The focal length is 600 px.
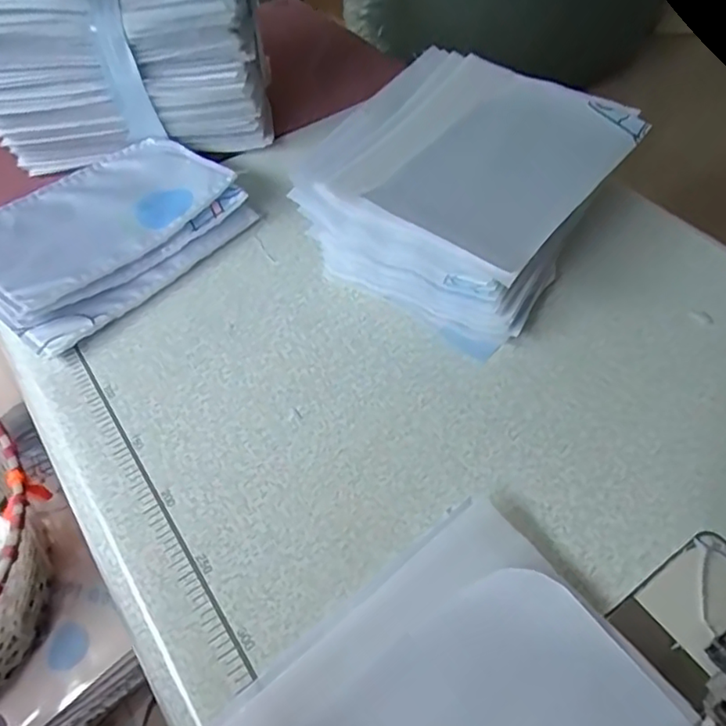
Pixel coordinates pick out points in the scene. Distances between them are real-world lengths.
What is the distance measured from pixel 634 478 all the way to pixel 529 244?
0.164 m

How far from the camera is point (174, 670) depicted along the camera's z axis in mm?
313

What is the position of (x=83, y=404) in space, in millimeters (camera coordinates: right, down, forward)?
(-195, 29, 420)

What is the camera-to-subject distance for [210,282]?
490 mm

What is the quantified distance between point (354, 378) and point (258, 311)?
3.98 inches

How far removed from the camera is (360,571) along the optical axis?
34.0 cm

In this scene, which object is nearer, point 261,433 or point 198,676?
point 198,676

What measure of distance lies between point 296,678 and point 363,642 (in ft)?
0.124

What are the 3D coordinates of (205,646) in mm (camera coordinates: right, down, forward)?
(-84, 152, 321)

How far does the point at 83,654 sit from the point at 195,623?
21.38 inches

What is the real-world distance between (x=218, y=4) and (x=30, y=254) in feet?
0.800

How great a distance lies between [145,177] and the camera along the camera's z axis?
529 millimetres

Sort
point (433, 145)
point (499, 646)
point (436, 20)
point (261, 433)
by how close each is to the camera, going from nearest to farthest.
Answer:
point (499, 646) → point (261, 433) → point (433, 145) → point (436, 20)

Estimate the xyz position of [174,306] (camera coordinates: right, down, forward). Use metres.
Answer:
(-0.149, -0.045, 0.473)

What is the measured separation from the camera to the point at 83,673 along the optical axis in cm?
74.2

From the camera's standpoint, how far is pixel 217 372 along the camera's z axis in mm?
431

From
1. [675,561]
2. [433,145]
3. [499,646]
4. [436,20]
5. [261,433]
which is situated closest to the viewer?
[499,646]

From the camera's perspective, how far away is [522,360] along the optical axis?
1.393 feet

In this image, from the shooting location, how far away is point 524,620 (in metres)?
0.308

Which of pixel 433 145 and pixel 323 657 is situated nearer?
pixel 323 657

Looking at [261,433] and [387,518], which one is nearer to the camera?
[387,518]

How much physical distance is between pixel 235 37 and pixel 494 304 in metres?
0.313

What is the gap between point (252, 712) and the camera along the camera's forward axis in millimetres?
298
